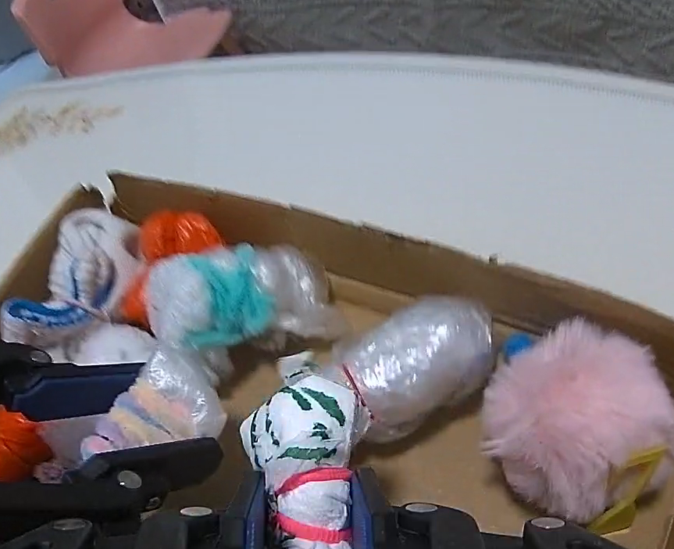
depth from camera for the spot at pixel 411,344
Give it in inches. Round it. 6
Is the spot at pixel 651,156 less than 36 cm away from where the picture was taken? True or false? True
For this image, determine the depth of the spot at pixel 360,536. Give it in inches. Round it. 4
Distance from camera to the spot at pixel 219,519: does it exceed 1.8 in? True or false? True
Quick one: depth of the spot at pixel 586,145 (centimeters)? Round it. 24
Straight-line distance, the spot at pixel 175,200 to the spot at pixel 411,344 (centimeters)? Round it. 11
